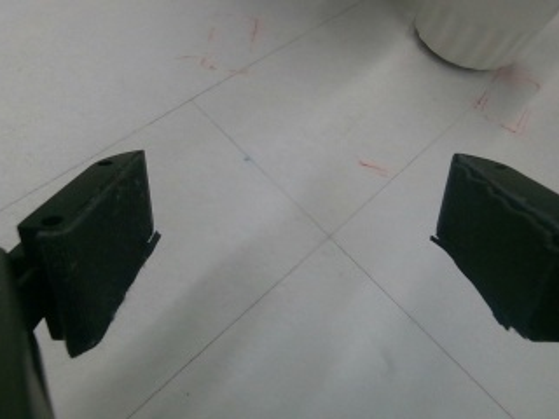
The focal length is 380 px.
camera range to pixel (308,173): 170 millimeters
camera depth of pixel (226,266): 145 millimeters
more distant of pixel (42,287) / pixel (303,336): pixel (303,336)
